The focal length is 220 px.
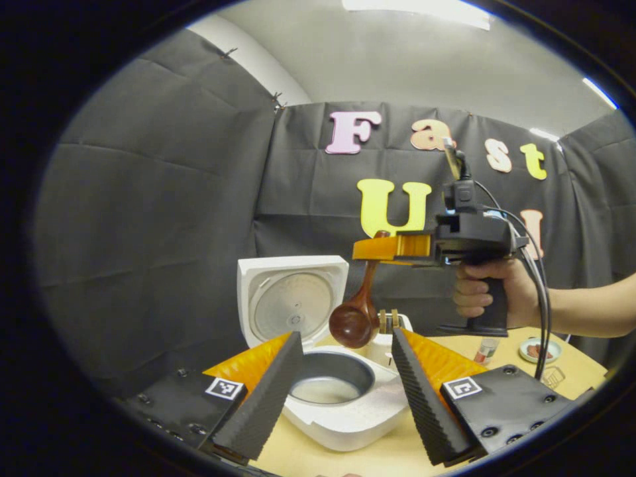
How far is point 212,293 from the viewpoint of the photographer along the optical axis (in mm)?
779

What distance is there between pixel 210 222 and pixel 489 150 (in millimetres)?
1436

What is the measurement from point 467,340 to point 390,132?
3.947ft

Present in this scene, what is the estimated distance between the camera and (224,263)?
84.6 centimetres

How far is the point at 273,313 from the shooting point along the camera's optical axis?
1.334 ft

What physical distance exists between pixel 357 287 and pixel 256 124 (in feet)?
3.514

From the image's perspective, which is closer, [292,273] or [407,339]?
[407,339]

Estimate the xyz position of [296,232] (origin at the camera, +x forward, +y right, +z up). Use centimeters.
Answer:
(98.3, -10.2, 3.0)

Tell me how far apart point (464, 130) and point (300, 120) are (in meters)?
0.938

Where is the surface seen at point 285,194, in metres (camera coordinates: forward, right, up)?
(1.014, -0.162, 0.245)

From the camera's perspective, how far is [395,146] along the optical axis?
0.915 m

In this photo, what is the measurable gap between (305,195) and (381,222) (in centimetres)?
38.9

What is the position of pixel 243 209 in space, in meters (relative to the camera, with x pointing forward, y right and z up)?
(0.947, -0.355, 0.157)

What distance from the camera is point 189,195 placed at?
0.683 m

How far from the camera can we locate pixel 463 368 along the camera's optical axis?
2.73 inches

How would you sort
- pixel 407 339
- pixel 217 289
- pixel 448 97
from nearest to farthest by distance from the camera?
pixel 407 339 → pixel 217 289 → pixel 448 97

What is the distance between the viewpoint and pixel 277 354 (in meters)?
0.113

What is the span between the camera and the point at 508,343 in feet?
1.635

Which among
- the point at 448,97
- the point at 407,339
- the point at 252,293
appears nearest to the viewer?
the point at 407,339

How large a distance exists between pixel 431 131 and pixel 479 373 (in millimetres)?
1197

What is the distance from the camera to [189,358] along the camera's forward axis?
60.1 cm

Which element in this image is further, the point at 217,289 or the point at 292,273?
the point at 217,289
